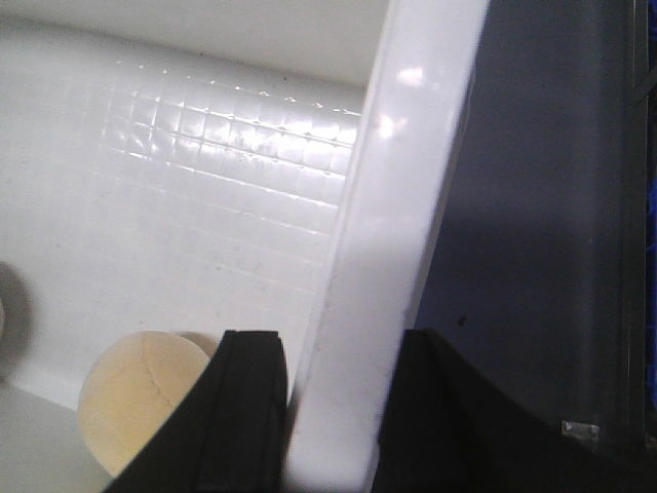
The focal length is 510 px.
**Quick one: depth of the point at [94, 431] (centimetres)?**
26.4 centimetres, roughly.

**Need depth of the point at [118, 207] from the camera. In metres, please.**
The camera is 0.346 metres from the point at [118, 207].

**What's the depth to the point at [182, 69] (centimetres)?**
Estimated at 33.4 centimetres.

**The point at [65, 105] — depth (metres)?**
Its depth is about 0.354 metres.

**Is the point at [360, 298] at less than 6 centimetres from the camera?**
No

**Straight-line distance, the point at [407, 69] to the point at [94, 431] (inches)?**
About 10.0 inches, straight-line.

